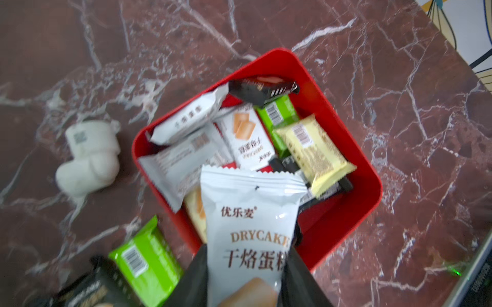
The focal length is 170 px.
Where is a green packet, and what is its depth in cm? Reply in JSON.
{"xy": [146, 261], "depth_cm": 17.7}
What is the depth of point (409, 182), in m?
0.250
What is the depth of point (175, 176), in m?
0.166
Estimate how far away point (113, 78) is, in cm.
20.9
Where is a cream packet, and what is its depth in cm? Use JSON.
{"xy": [250, 200], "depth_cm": 8.3}
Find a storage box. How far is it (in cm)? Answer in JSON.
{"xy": [328, 222], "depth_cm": 20.0}
